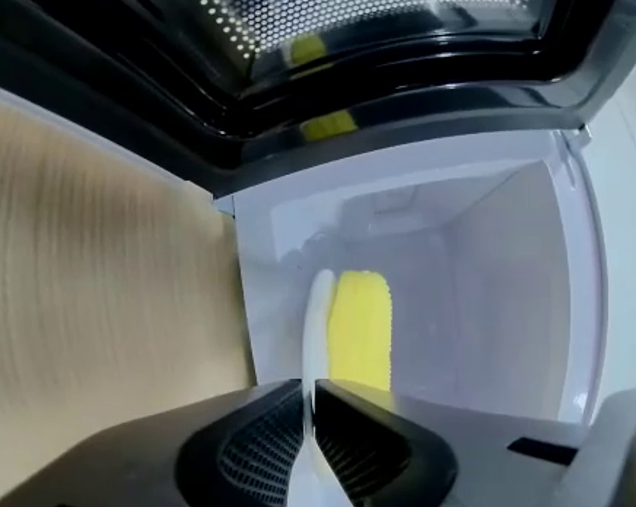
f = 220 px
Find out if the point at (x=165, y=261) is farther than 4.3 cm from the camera Yes
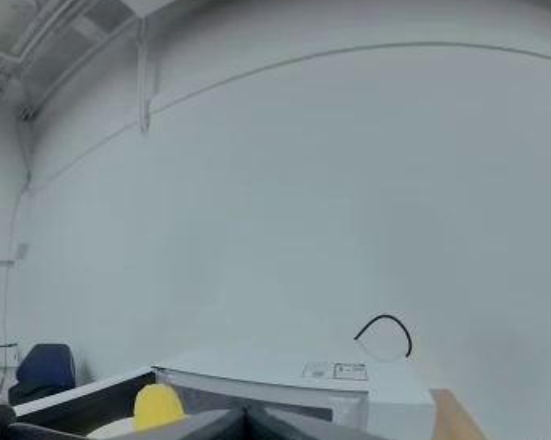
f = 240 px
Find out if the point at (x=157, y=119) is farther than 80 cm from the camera Yes
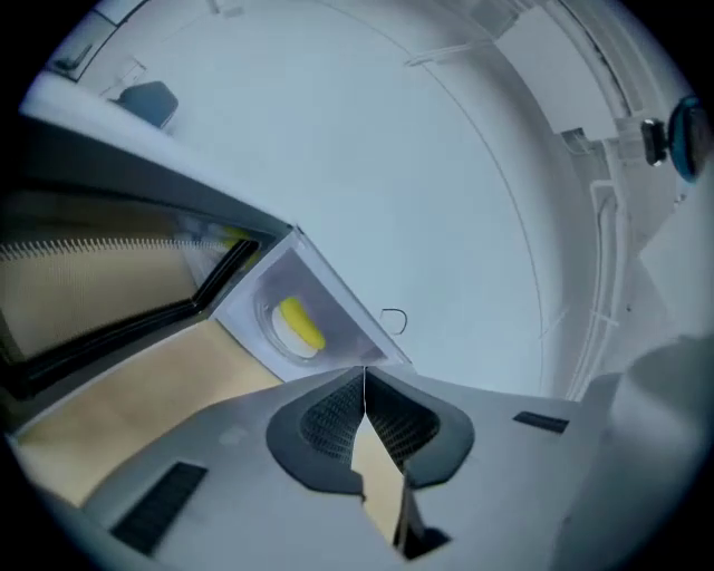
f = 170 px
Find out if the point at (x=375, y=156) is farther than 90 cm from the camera No
